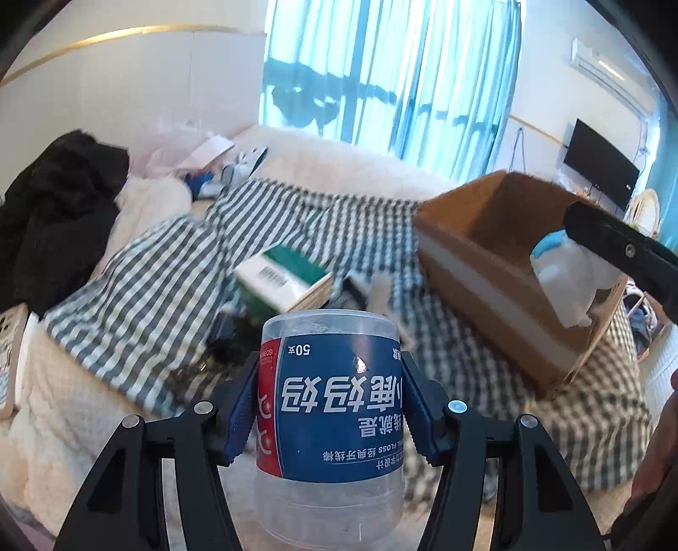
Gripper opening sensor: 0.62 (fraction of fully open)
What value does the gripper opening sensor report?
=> The gripper opening sensor reports 0.62 of fully open.
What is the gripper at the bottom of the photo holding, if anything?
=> It is holding a clear plastic container with a blue and red label.
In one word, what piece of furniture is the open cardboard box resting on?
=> Bed
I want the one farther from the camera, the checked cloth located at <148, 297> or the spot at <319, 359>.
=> checked cloth located at <148, 297>
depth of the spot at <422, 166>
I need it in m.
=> 2.099
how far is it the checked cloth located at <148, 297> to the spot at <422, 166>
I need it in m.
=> 2.422
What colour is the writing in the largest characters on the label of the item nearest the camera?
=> White
